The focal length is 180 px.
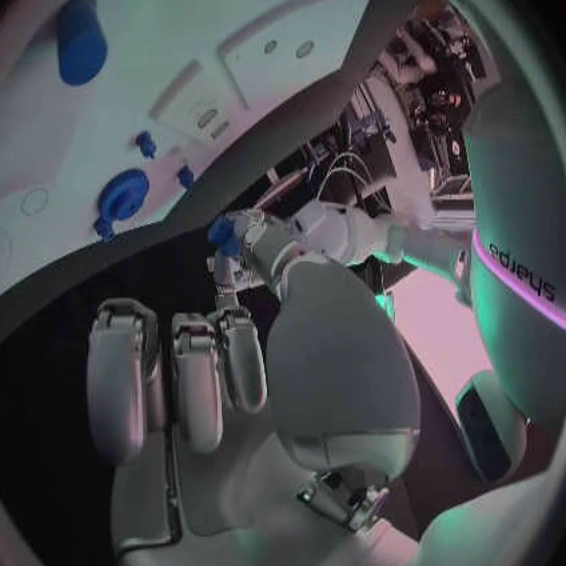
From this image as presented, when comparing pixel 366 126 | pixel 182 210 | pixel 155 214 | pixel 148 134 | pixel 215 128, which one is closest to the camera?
pixel 148 134

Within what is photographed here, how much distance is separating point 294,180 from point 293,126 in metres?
1.221

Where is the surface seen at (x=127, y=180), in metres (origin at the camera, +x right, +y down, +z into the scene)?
(-0.148, -0.084, 0.123)

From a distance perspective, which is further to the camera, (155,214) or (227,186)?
(227,186)

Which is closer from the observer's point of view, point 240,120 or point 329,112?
point 240,120

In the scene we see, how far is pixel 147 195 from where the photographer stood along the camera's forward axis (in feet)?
0.627

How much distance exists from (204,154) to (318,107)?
0.274 meters

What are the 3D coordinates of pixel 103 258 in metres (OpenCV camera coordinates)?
(-0.310, -0.040, 0.212)

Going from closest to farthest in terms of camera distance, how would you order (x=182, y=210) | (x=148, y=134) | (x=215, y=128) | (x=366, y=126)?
1. (x=148, y=134)
2. (x=215, y=128)
3. (x=182, y=210)
4. (x=366, y=126)

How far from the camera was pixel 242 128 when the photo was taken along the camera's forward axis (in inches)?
9.07

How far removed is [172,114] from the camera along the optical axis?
110 mm

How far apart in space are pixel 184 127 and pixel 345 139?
0.675m

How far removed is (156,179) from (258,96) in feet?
0.500

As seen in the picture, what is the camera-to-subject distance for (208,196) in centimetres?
42.1

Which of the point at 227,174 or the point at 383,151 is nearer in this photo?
the point at 227,174

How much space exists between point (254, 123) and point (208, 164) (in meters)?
0.093

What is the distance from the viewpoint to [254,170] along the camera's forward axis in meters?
0.493

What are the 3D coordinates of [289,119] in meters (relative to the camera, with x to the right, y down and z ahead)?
(0.018, -0.264, 0.310)

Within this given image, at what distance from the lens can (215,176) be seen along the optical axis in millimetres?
339

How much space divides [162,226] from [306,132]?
44.0 centimetres

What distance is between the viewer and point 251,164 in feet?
1.429

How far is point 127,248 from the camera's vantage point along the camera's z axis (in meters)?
0.275

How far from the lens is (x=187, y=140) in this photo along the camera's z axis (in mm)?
166
